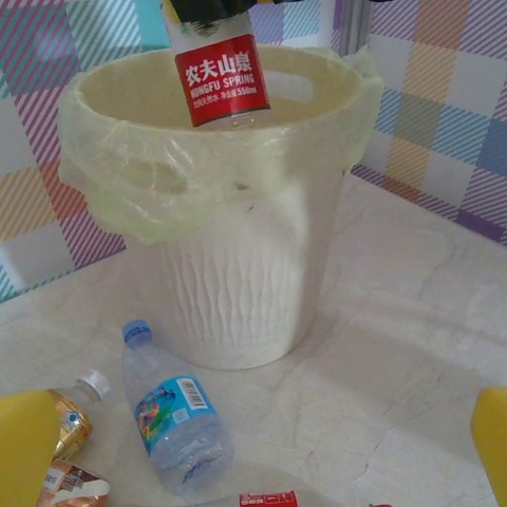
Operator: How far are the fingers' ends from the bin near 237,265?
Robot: About 279 millimetres straight-line.
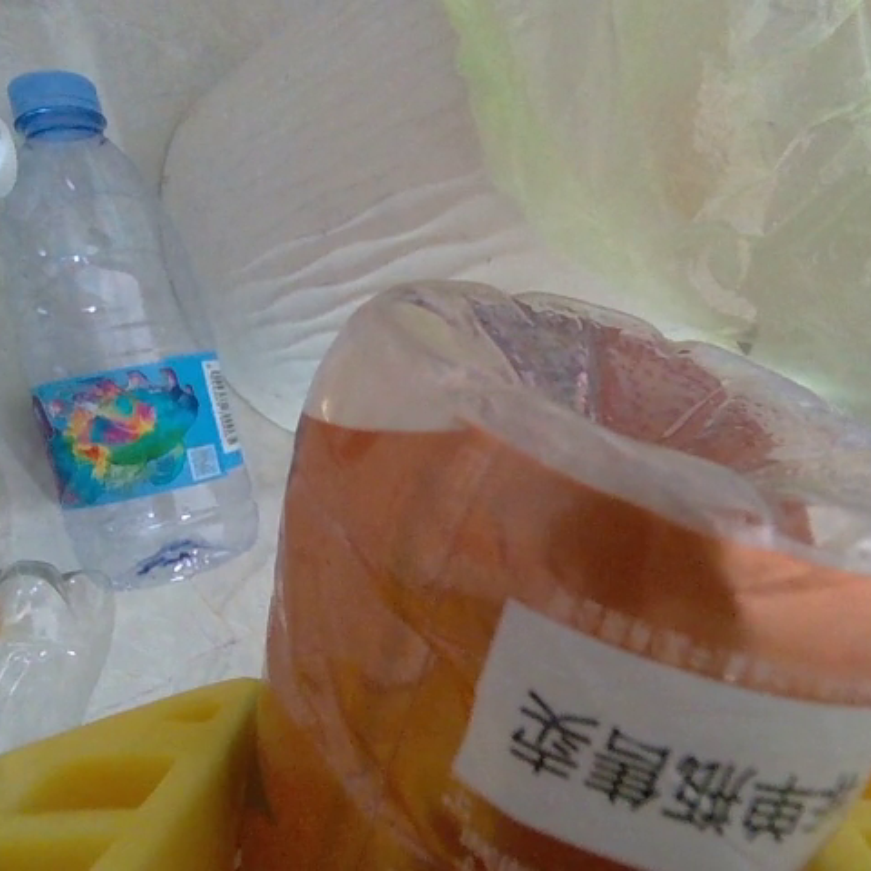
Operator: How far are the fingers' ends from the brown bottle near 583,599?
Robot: About 53 millimetres straight-line.
